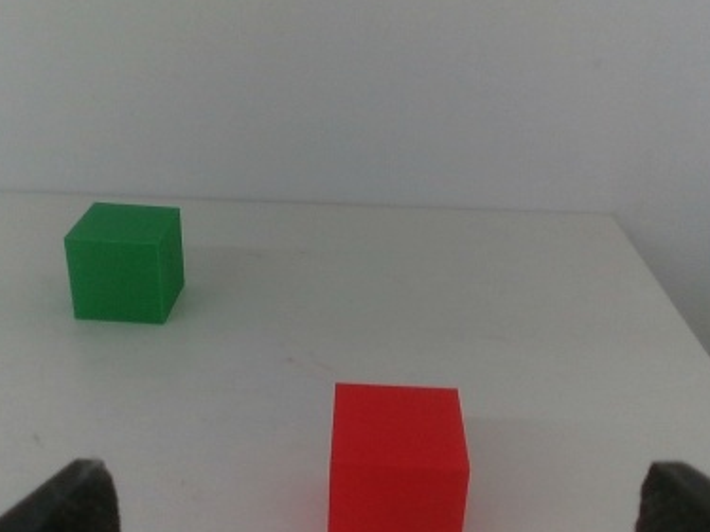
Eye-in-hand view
Query: Which sits further from the lens, the point at column 245, row 21 or the green cube? Tell me briefly.
Result: The point at column 245, row 21.
Query: What is the distance between the camera and the red cube? Report lengths in mm. Tell me briefly.
Result: Its depth is about 305 mm.
Query: Where in the image do you see the can, and how far from the camera (in mm)?
Result: I don't see a can.
Query: Find out if the point at column 671, row 139 is farther than 400 mm from the camera
Result: Yes.
